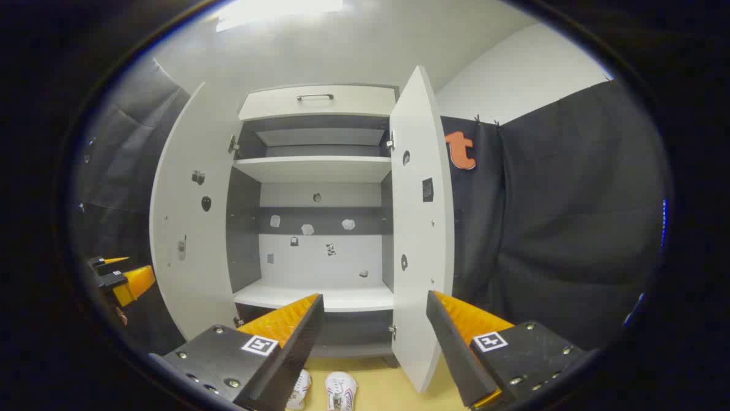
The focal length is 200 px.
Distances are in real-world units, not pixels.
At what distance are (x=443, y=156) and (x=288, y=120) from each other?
0.571 metres

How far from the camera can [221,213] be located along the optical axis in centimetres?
46.3

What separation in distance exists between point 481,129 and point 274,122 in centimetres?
143.7

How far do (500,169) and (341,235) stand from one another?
1.231 metres

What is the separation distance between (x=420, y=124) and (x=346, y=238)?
58.2 centimetres

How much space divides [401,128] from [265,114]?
46.3 cm

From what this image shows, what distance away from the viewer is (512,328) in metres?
0.061

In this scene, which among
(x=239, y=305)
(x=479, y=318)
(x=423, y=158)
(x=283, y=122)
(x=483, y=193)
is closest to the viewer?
(x=479, y=318)

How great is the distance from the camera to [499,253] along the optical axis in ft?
3.440

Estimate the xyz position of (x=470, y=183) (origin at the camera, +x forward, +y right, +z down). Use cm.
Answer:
(117.8, 70.7, -17.3)

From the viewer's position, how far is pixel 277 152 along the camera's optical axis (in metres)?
0.811

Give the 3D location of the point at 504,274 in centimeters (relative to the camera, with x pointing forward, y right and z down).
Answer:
(94.6, 88.7, 49.1)

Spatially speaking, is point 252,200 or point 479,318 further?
point 252,200

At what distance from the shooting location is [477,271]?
1.057 metres

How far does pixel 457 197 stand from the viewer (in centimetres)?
116.4

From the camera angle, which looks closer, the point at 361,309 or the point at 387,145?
the point at 361,309

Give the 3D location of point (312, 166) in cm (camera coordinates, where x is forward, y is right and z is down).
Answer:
(61.9, -17.5, -14.8)

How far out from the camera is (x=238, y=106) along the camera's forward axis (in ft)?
1.700

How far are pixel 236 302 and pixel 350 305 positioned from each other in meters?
0.356

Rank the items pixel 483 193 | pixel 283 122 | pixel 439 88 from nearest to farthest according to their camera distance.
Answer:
pixel 283 122, pixel 483 193, pixel 439 88

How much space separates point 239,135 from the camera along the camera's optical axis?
54.7cm

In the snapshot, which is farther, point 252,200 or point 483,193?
point 483,193

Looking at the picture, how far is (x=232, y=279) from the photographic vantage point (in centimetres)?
47.2
